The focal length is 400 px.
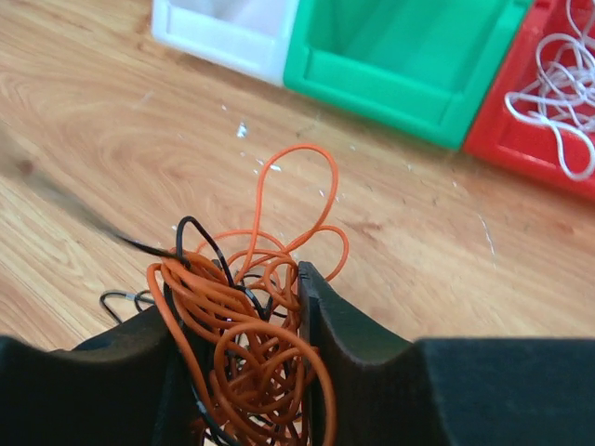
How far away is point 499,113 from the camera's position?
213 mm

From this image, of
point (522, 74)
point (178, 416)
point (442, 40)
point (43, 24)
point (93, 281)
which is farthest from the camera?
point (43, 24)

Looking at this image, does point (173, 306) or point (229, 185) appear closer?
point (173, 306)

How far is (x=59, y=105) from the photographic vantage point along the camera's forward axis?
1.067 feet

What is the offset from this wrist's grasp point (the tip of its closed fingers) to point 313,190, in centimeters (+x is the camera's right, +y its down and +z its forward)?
(2.4, -4.0, 11.4)

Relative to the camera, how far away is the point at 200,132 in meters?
0.294

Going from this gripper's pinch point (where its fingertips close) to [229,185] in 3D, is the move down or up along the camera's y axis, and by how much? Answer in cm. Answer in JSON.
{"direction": "up", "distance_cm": 4.4}

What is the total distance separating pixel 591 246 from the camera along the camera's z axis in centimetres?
22.8

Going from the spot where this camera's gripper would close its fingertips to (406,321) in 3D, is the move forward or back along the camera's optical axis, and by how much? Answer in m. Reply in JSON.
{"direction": "forward", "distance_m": 0.072}

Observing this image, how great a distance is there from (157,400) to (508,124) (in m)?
0.214

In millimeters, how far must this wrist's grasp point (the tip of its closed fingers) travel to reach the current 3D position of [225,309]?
41

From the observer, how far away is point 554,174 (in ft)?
0.702

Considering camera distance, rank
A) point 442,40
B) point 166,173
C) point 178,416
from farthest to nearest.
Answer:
point 442,40
point 166,173
point 178,416

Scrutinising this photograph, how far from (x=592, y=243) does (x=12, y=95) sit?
44.8cm

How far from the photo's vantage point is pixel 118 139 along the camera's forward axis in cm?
30.1

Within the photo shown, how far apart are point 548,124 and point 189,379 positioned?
21.0cm

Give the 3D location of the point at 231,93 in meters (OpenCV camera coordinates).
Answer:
(-0.052, -0.101, 0.308)

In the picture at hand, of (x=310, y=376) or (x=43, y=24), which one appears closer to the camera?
(x=310, y=376)

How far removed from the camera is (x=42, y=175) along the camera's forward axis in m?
0.295

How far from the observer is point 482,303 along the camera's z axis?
8.69 inches

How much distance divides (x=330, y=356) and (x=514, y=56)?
0.660 ft

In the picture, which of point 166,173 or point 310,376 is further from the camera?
point 166,173

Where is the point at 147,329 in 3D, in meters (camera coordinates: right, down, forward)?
(-0.031, 0.022, 0.082)

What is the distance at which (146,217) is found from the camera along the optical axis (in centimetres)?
26.8

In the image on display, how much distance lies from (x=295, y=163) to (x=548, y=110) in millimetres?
147

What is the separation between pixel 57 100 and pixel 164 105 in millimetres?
101

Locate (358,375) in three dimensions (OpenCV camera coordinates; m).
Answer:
(0.007, 0.017, 0.044)
